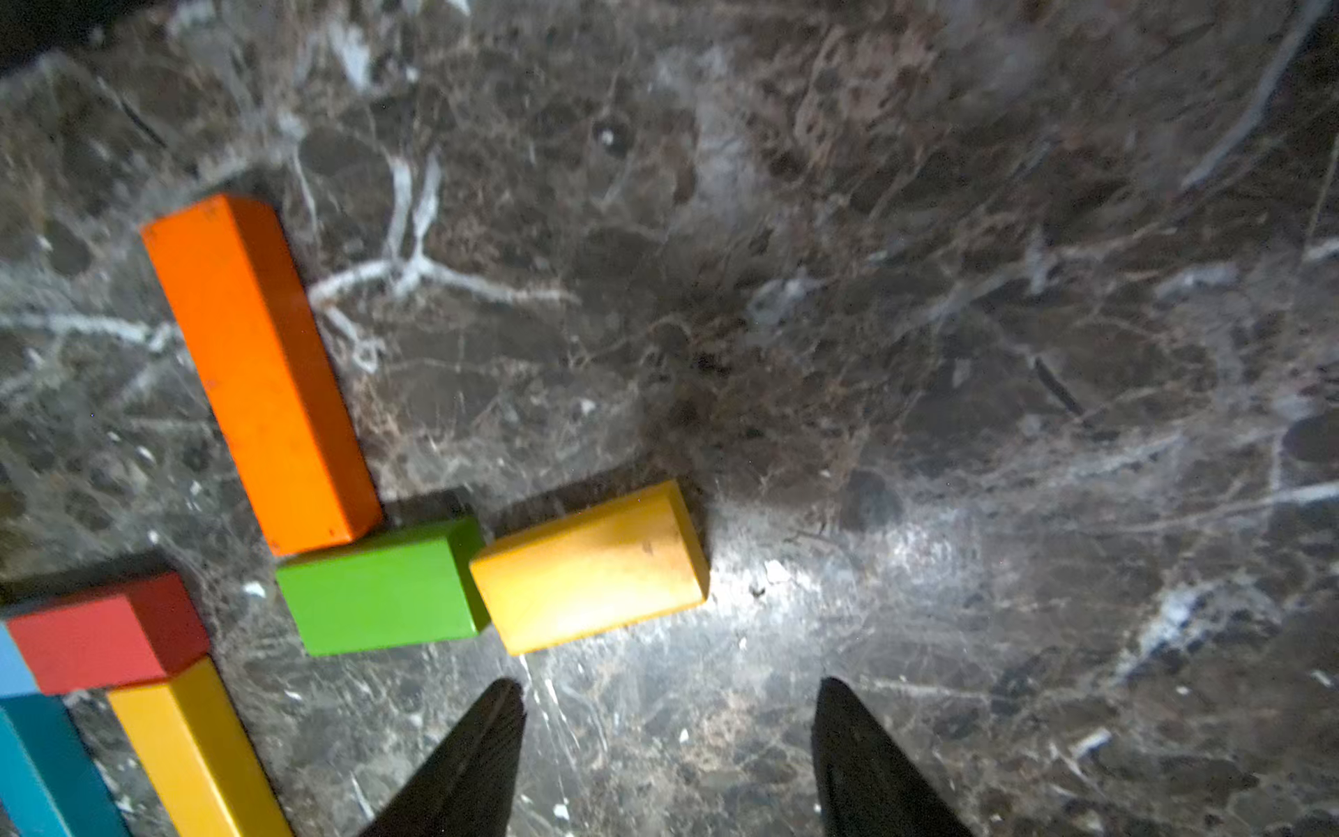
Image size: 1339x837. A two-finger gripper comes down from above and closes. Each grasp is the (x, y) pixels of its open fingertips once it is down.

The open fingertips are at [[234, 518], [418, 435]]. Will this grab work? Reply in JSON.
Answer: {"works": true}

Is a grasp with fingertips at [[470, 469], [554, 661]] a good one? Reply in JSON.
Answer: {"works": true}

